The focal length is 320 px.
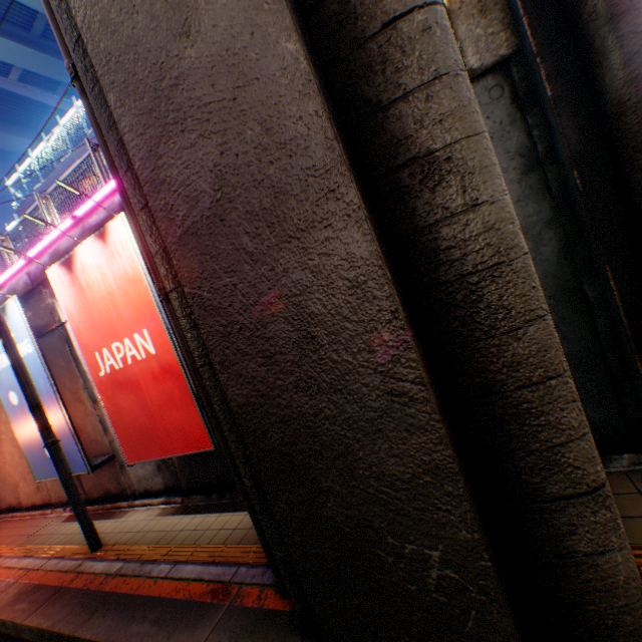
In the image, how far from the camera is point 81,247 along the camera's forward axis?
6020mm

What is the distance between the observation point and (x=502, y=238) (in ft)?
6.54

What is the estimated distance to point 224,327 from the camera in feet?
7.95

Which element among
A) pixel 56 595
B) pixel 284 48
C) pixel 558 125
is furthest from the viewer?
pixel 56 595

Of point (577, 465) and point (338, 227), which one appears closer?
point (338, 227)

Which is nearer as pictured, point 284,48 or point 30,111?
point 284,48

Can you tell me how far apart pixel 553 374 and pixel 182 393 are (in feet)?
18.0

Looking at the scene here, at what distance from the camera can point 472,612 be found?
2078 millimetres

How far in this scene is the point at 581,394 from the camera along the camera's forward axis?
3939 mm

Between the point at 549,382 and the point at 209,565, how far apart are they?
17.4ft

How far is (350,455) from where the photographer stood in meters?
2.21

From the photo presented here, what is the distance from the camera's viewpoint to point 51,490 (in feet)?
32.1

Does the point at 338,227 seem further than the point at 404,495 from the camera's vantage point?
No

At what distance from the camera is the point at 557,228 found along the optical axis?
371cm

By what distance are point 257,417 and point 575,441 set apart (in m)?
2.16

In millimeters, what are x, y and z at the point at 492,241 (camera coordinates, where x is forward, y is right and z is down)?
(1997, 1064, -496)

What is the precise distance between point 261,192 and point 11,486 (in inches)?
587

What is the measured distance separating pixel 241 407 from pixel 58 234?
8269mm

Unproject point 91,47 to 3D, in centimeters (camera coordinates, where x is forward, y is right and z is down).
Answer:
(239, -171, -204)

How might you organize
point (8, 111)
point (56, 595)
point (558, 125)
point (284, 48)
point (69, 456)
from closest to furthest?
point (284, 48) < point (558, 125) < point (56, 595) < point (69, 456) < point (8, 111)

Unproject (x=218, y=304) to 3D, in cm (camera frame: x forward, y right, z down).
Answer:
(240, -77, -12)

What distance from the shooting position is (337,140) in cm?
187

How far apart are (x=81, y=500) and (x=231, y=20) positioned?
27.4ft
